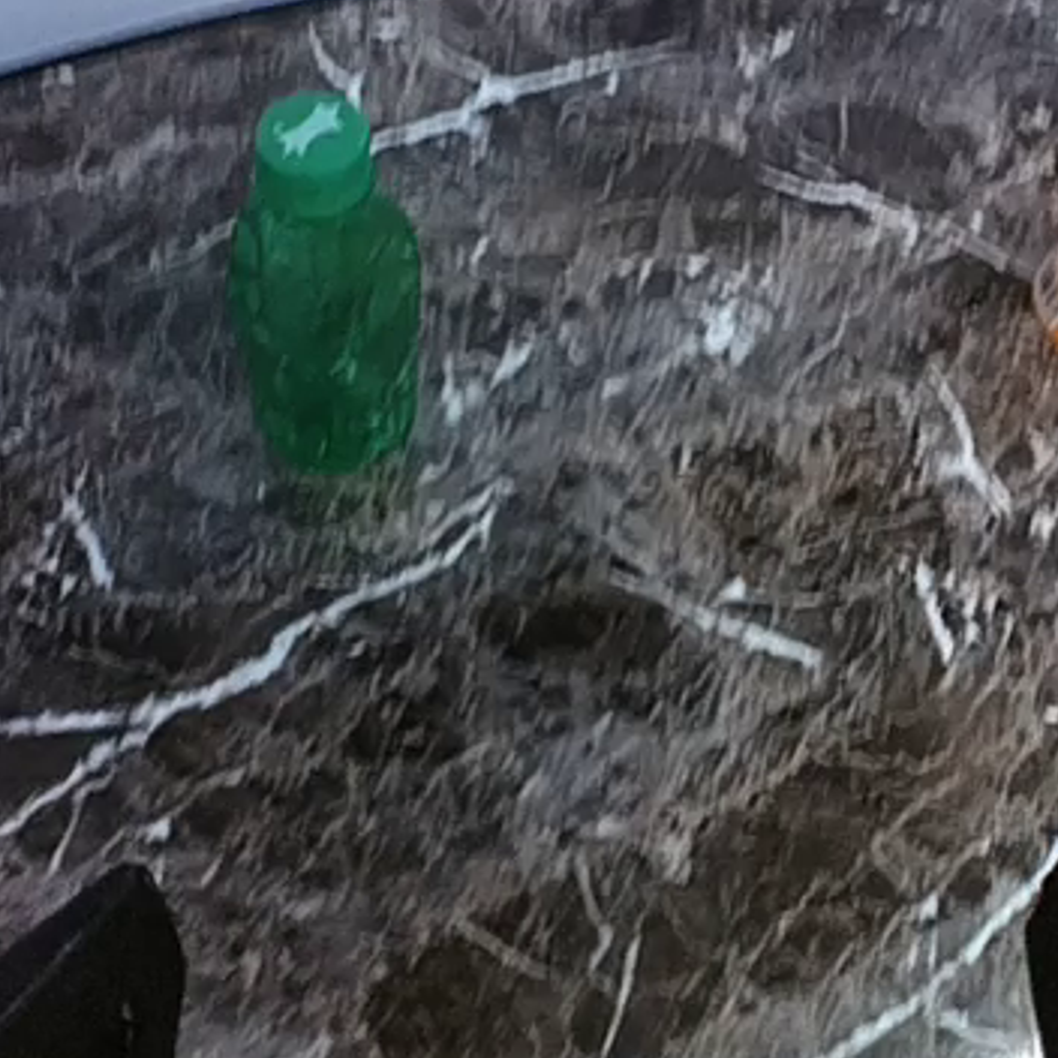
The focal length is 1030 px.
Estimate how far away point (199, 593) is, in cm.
34.2
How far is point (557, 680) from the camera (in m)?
0.35
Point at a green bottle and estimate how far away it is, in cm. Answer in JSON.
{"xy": [323, 308], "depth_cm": 27.7}
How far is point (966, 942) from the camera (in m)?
0.32
